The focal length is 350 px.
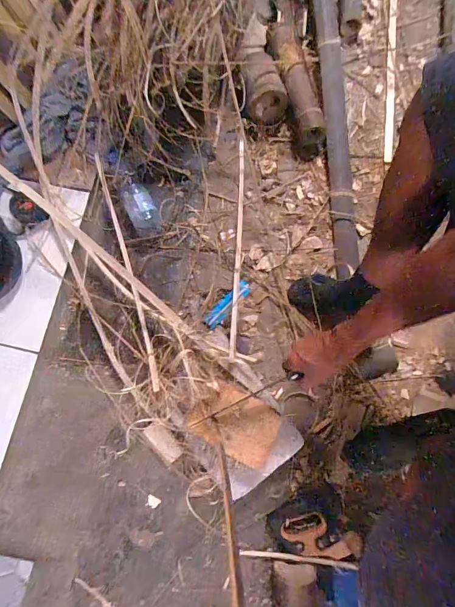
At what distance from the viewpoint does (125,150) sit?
852 mm

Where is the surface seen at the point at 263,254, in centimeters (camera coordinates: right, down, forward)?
(8.7, -12.0, 84.9)

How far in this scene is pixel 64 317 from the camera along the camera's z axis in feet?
2.690

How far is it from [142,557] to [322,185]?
3.159 ft

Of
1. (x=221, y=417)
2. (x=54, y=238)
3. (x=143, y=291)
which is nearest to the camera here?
(x=221, y=417)

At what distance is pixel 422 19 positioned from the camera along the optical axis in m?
0.985

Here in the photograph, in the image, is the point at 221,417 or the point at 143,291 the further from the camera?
the point at 143,291

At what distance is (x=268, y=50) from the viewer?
955mm

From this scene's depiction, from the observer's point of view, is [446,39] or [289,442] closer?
[289,442]

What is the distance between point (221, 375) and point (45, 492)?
0.460 m

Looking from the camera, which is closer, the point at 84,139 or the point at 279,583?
the point at 279,583

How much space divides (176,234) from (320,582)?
82.7cm

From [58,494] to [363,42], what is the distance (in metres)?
1.375

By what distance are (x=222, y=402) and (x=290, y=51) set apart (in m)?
0.889

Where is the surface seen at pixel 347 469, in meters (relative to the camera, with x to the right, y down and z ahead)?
(0.259, 0.360, 0.751)

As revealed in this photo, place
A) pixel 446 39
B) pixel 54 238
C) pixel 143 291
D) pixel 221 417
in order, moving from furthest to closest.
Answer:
1. pixel 446 39
2. pixel 54 238
3. pixel 143 291
4. pixel 221 417

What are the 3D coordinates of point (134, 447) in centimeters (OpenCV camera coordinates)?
(-20.9, 32.3, 77.5)

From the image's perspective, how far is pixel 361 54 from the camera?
959 millimetres

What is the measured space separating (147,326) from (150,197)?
321mm

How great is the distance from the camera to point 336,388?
80.1 cm

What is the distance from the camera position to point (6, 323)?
800mm

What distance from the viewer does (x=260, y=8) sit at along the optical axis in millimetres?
1086

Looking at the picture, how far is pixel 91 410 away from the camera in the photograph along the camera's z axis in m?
0.800
